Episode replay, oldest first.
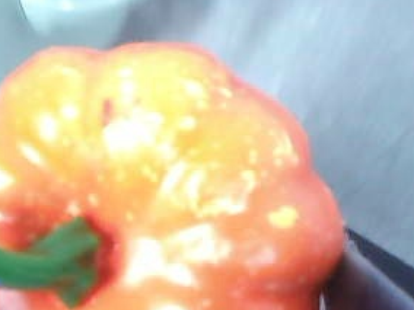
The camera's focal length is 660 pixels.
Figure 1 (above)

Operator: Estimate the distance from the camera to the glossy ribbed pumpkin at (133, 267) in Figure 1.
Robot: 103 millimetres.
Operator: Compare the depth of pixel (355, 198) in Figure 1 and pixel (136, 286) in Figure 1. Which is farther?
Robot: Pixel (355, 198) in Figure 1.
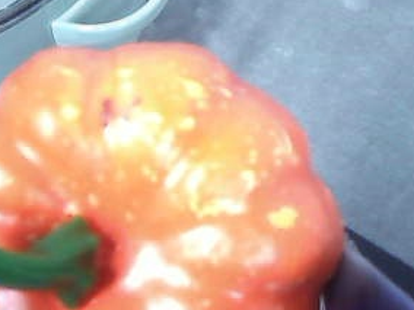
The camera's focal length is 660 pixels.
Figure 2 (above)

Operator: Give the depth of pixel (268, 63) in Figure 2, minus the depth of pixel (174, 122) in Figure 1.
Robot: 330 millimetres.
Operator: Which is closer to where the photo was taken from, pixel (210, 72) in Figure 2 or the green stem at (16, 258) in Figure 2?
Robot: The green stem at (16, 258) in Figure 2.
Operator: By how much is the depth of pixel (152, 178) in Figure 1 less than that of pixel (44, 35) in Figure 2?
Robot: 194 millimetres.
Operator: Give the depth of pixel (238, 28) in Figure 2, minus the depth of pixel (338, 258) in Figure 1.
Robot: 333 millimetres.
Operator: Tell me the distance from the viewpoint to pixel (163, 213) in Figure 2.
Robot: 105 millimetres.
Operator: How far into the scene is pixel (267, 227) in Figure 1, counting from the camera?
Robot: 103 millimetres.
